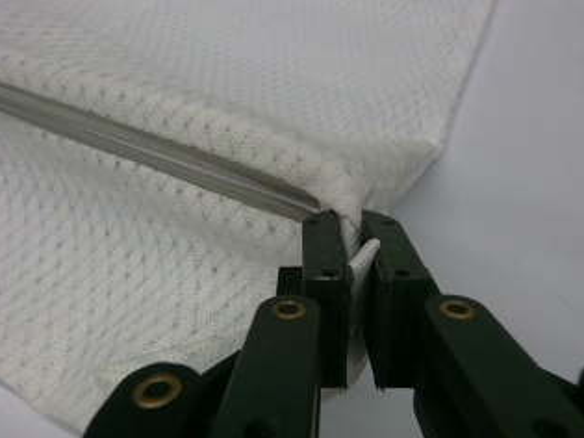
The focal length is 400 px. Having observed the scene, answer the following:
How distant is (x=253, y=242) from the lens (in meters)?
0.143

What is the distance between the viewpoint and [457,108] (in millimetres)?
201

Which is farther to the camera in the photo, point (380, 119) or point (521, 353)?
point (380, 119)

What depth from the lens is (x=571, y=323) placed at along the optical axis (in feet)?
0.471

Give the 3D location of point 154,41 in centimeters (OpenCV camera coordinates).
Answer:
(-7.6, -9.9, 22.8)

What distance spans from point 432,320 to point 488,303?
9.9 cm

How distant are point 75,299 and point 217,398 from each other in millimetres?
103

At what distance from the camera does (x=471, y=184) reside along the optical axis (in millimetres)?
177

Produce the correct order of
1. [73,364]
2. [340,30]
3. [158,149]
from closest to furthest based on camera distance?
[73,364]
[158,149]
[340,30]

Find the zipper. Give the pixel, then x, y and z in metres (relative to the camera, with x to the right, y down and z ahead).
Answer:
(151,151), at (-0.055, -0.027, 0.161)

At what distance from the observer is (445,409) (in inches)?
2.44

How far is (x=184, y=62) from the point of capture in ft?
0.717

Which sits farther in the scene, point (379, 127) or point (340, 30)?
point (340, 30)

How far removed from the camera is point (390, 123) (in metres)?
0.194

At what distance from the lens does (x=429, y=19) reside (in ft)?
0.784

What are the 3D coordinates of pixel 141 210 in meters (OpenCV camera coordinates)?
(-0.060, -0.003, 0.164)

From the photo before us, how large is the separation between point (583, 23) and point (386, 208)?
207 millimetres

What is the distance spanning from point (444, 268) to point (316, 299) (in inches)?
3.83
